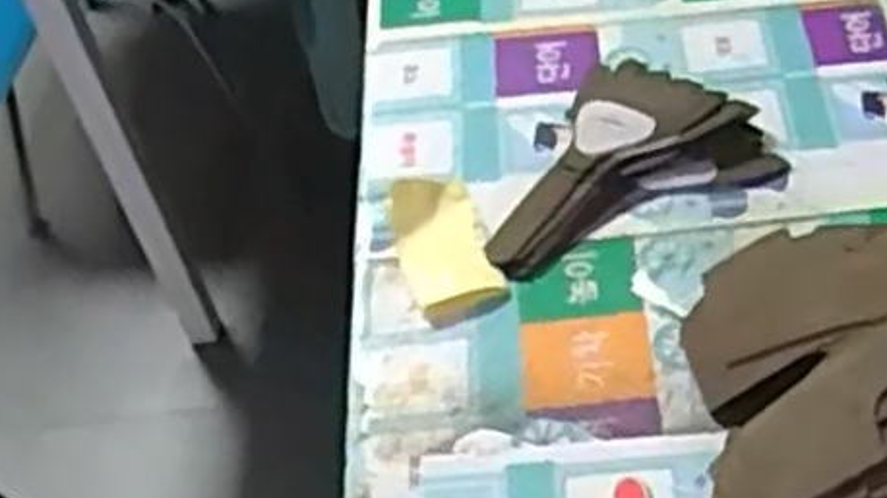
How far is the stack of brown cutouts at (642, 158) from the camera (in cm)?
98.0
